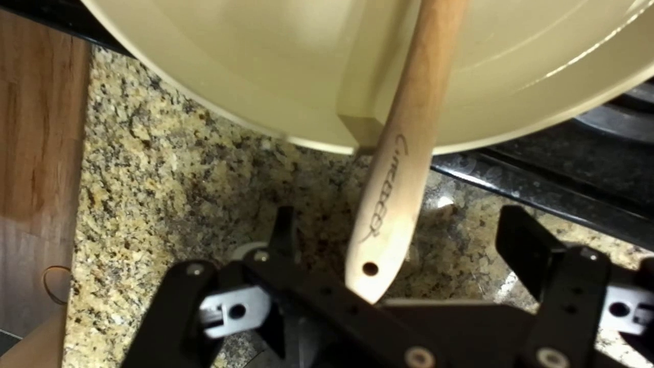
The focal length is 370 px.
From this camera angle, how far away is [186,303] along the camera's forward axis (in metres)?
0.093

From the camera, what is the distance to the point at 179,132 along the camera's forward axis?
11.37 inches

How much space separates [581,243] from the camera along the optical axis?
27.4 cm

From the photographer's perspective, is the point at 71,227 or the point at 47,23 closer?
the point at 47,23

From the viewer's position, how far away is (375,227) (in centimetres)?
13.4

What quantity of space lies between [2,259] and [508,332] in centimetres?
201.2

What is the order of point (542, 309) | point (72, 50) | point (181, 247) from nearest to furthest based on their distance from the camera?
1. point (542, 309)
2. point (181, 247)
3. point (72, 50)

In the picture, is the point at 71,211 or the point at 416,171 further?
the point at 71,211

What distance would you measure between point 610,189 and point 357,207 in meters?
0.158

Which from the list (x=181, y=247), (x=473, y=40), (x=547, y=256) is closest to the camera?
(x=547, y=256)

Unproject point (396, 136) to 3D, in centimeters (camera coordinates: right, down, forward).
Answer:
(2.3, -1.7, 12.8)

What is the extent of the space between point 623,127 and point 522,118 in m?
0.093

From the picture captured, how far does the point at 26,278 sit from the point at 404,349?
1.977m

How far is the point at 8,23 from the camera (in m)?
1.191

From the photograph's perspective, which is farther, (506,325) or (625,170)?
(625,170)

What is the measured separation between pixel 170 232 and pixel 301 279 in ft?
0.858

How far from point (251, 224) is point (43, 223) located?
60.51 inches

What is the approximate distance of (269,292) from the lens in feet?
0.331

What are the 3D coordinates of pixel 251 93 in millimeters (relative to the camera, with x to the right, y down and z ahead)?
(-34, -40, 163)

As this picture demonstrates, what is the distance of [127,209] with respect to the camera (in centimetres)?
32.1

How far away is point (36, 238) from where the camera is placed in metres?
1.470

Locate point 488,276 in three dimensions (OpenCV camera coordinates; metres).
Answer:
(0.125, 0.072, 0.295)

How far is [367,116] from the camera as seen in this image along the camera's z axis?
17.6 centimetres
